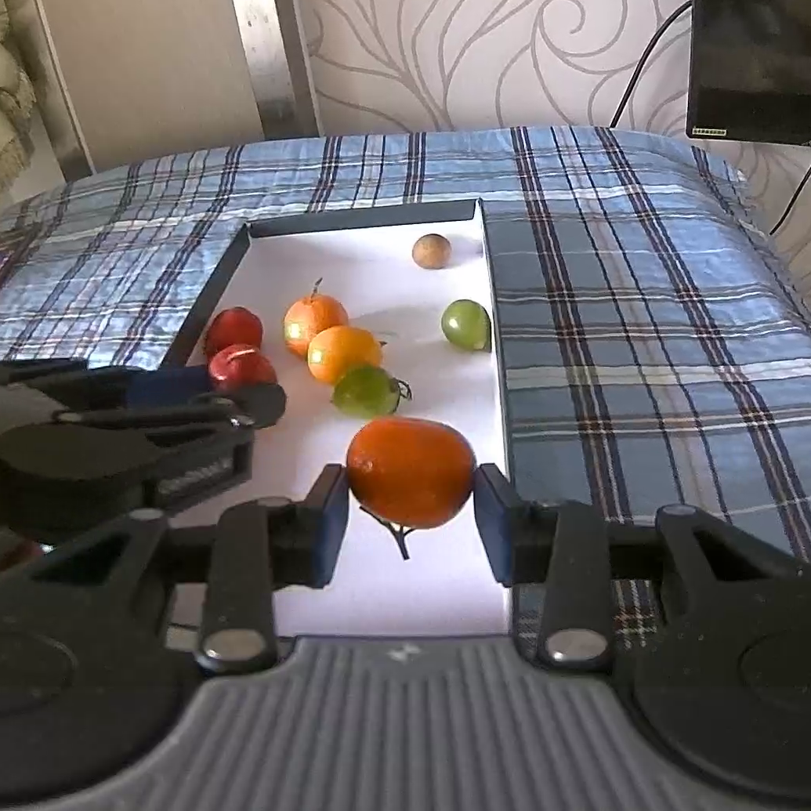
Operator: quick depth q: does the orange fruit at pixel 410,483 need to go farther from the cam or closer to the cam to get to the apple?
Robot: Farther.
Operator: Against the apple, is the orange fruit at pixel 410,483 positioned right or left in this shot?
Robot: Right.
Operator: The gripper's maximum opening is 5.6 centimetres. Is the orange fruit at pixel 410,483 narrow enough to go between the fingers?
Robot: Yes.
